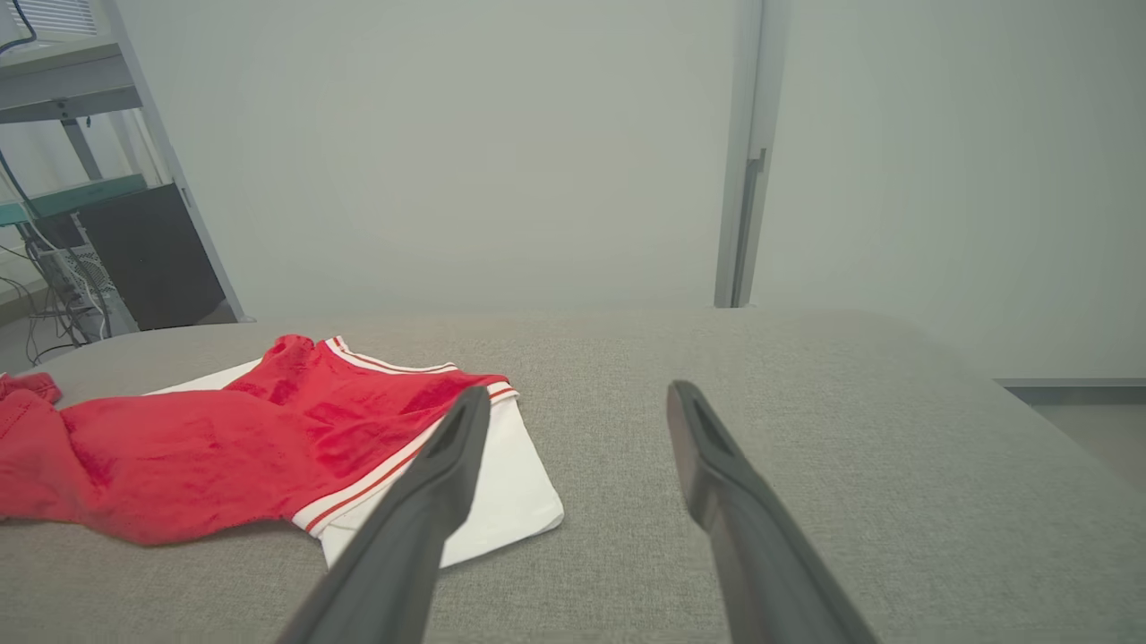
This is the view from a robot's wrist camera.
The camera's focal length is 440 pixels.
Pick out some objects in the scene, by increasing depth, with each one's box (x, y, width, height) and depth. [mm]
1. red garment: [0, 335, 517, 210]; 295 mm
2. white board: [751, 0, 395, 379]; 659 mm
3. white board: [108, 0, 627, 318]; 737 mm

